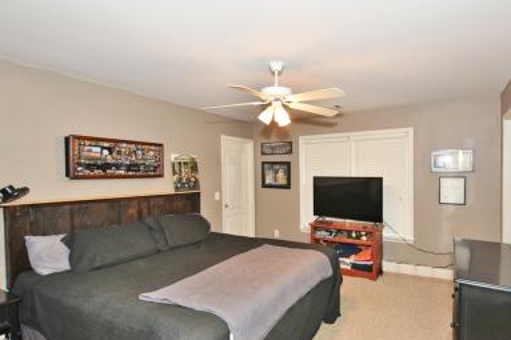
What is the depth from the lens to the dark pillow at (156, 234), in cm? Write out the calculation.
Opposite edges: (150, 216), (162, 250)
Actual size across the view: about 38.8 cm
Apparent size = sqrt((162 - 150)^2 + (250 - 216)^2) = 36 px
Focal length: about 310 px
Depth = focal length * actual size / apparent size = 310 * 38.8 / 36 = 334.1 cm
